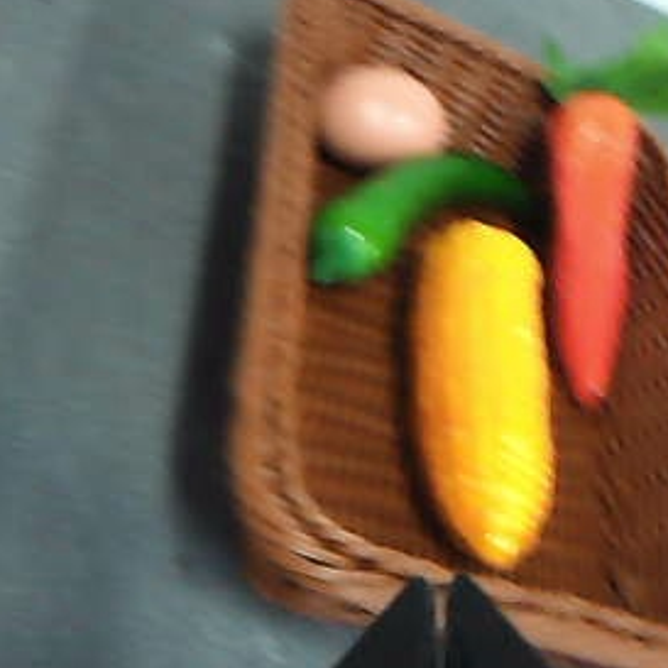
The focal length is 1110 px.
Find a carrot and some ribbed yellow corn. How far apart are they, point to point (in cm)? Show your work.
Carrot: pixel (593, 236), depth ~ 46.0 cm
Ribbed yellow corn: pixel (478, 387), depth ~ 35.5 cm
Gap across the image ~ 7.8 cm
Depth gap = 46.0 - 35.5 = 10.5 cm
Straight-line distance = sqrt(gap across the image**2 + depth gap**2) = sqrt(7.8**2 + 10.5**2) = 13.1 cm
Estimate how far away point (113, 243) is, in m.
0.390
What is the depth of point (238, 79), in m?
0.493
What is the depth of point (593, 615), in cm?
30.0
